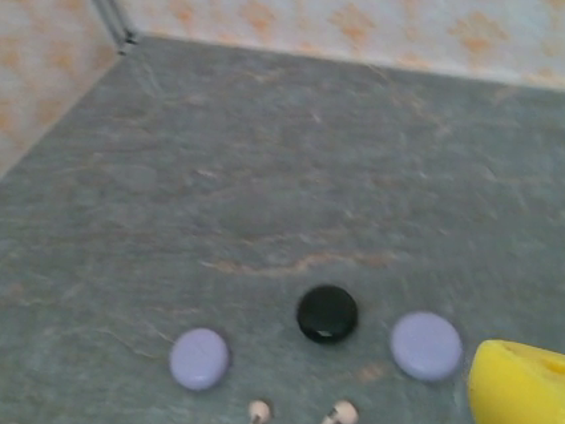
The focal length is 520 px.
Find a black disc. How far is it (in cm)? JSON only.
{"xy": [329, 313], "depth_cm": 41.3}
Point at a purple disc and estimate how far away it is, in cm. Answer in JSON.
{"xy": [426, 344], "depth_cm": 37.3}
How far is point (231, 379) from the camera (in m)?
0.422
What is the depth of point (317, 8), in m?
0.647
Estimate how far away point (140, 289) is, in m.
0.512
